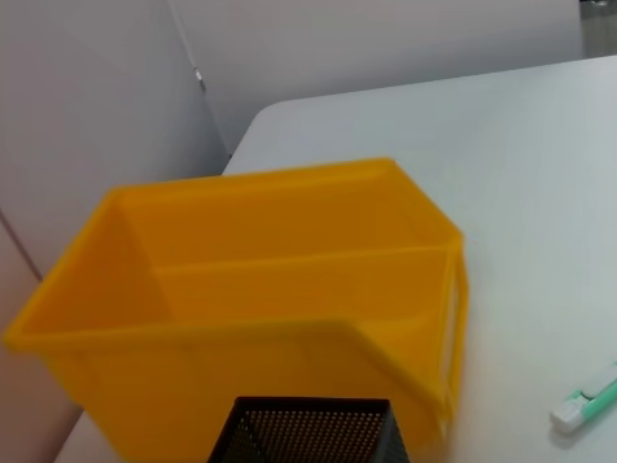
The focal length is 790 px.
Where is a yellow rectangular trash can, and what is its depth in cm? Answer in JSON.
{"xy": [201, 293], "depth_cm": 52.7}
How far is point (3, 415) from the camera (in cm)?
47.4
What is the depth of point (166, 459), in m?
0.469
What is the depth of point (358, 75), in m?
0.827
